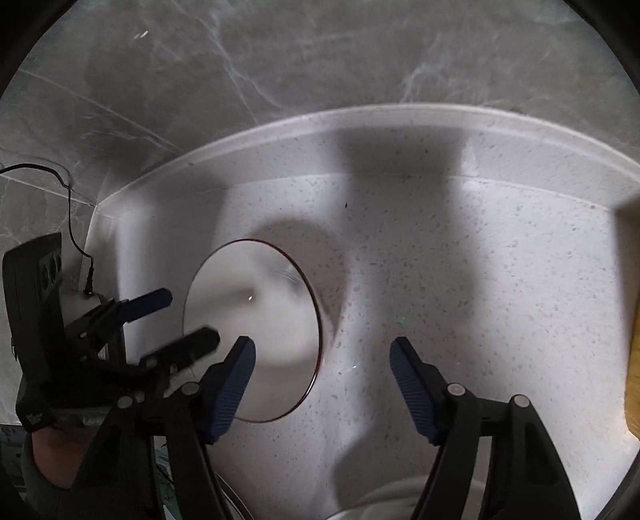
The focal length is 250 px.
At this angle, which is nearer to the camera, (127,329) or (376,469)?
(376,469)

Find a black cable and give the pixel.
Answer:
(69, 208)

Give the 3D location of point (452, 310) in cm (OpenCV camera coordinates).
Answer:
(9.0, 2.4, 15.1)

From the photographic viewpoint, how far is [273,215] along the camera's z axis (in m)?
0.22

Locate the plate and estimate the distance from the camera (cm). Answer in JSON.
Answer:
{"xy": [256, 312], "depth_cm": 20.7}

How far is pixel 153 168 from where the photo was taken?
9.33 inches

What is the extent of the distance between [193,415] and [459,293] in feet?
0.55

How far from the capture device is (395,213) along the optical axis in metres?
0.18

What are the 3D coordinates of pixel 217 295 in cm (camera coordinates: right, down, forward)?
(-8.1, 1.5, 18.1)

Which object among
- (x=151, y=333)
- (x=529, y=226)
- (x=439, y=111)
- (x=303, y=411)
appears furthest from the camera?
(x=151, y=333)

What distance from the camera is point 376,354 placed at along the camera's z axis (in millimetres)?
169

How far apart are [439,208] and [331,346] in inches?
5.22

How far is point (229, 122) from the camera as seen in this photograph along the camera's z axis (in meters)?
0.16

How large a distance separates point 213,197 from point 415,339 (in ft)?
0.86

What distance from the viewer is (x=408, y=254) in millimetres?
169

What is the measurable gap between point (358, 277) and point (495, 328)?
108 mm

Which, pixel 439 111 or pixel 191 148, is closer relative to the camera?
pixel 439 111

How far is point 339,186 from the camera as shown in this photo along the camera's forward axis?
19.8 cm

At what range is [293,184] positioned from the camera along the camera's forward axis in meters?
0.22
